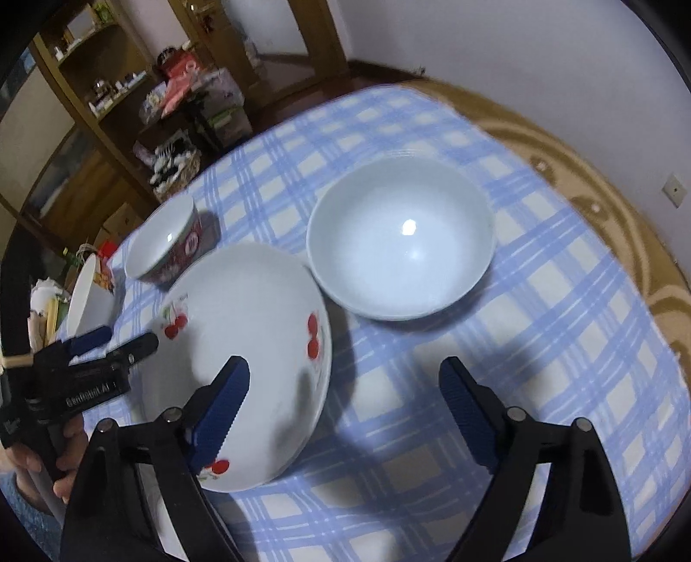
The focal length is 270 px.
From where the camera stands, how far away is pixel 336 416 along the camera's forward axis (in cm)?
14.9

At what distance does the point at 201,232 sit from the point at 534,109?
117.7 cm

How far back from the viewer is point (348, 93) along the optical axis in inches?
53.89

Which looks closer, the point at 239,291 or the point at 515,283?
the point at 515,283

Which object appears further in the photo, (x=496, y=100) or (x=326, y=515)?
(x=496, y=100)

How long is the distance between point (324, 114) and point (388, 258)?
26.7 centimetres

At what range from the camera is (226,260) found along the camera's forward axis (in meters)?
0.208

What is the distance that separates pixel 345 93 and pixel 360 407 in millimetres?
1791

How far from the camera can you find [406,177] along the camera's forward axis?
0.167 metres

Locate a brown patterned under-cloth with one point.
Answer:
[605, 190]

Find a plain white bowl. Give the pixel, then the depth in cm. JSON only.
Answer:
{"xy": [400, 238], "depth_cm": 18.2}

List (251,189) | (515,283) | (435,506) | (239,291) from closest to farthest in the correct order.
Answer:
(435,506) < (515,283) < (239,291) < (251,189)

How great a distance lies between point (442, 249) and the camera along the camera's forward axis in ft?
0.572

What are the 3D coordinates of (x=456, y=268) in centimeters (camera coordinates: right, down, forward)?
(7.4, -1.2, 16.5)

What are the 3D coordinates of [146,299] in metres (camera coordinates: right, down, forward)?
(-0.243, 0.016, 0.260)

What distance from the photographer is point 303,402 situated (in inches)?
5.97

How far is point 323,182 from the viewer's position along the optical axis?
24.6 centimetres

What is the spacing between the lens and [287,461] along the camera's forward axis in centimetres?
11.6

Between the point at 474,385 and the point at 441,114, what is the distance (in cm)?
31.5
